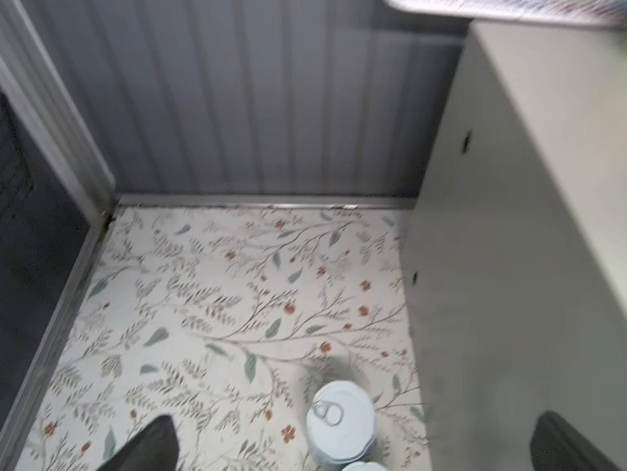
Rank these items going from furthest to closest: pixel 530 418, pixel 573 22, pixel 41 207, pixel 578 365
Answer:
1. pixel 41 207
2. pixel 573 22
3. pixel 530 418
4. pixel 578 365

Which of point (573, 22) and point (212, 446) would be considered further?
point (212, 446)

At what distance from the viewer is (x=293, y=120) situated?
0.572 metres

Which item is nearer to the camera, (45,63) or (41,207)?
(45,63)

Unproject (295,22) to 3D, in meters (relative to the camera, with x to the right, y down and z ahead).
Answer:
(-0.020, -0.250, 0.464)

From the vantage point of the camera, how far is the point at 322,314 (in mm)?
534

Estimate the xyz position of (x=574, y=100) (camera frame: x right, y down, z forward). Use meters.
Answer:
(0.185, -0.089, 0.239)

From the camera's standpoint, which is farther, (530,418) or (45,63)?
(45,63)

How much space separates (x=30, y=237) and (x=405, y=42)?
0.556 m

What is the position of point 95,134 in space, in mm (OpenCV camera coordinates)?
(-326, -145, 602)

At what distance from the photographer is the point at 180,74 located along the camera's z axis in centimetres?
52.2

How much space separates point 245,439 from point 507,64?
0.445 m

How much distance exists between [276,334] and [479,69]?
0.388 meters

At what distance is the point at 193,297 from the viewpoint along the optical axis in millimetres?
552

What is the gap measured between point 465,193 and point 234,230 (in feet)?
1.308

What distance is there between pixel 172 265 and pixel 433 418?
412 millimetres

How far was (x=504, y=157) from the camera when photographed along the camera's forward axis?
0.250 meters

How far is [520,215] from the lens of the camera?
0.231 metres

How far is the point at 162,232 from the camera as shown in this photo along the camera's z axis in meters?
0.617

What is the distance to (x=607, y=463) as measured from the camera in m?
0.070

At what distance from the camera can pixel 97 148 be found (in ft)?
2.039

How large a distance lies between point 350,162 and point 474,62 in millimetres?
344

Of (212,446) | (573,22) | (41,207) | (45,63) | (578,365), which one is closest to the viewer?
(578,365)
